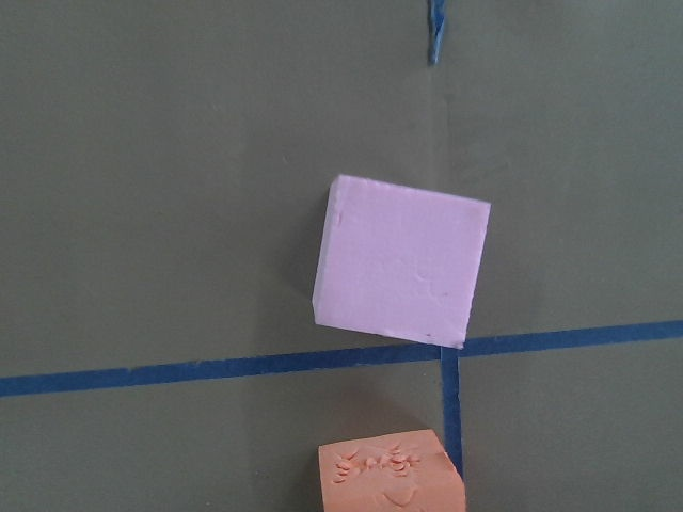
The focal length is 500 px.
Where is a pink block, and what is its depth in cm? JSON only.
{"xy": [401, 260], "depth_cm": 19.6}
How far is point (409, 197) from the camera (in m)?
0.194
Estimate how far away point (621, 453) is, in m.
0.273
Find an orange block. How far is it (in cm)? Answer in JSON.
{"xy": [388, 474], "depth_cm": 21.9}
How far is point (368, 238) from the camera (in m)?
0.194
